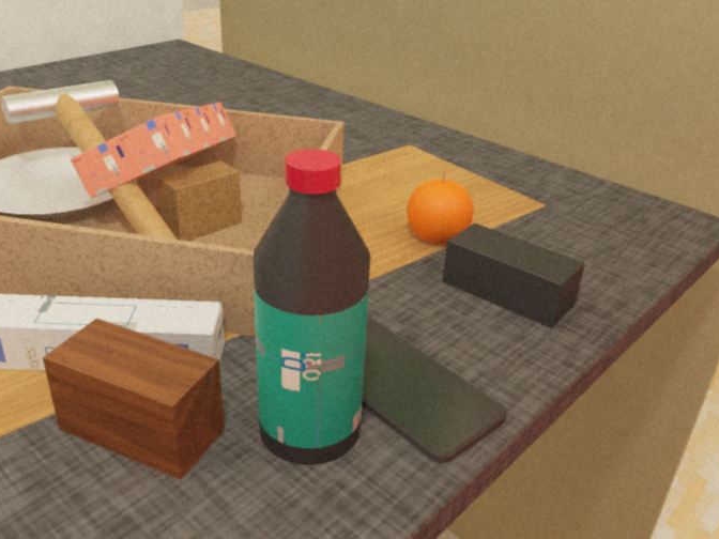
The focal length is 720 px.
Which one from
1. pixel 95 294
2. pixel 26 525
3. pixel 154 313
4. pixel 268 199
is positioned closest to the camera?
pixel 26 525

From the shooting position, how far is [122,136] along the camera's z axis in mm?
633

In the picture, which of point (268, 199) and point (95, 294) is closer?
point (95, 294)

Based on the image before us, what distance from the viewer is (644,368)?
105.6 cm

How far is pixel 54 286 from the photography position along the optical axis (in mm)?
578

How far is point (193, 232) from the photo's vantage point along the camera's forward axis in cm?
68.4

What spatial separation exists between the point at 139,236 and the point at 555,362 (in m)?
0.334

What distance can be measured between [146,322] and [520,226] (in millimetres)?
410

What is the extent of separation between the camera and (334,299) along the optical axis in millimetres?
392

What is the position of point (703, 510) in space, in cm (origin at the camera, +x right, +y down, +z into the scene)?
(76.6, 53.7, 160.1)

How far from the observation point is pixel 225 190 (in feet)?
2.263

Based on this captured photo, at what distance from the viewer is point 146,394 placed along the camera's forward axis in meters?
0.415

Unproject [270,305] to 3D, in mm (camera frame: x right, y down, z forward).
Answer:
(-50, 20, 400)

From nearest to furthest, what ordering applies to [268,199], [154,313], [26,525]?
[26,525] → [154,313] → [268,199]

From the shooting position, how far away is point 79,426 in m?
0.458

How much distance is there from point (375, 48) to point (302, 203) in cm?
86.9

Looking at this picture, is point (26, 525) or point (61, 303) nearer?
point (26, 525)

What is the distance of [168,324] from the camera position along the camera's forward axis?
50.9 centimetres

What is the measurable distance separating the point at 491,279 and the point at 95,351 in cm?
32.7

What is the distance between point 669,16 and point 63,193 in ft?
2.382

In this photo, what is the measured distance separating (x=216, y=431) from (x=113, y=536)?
9.0 cm

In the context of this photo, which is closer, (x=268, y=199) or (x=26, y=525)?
(x=26, y=525)

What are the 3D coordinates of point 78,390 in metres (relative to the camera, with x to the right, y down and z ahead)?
(-0.173, 0.075, 0.439)
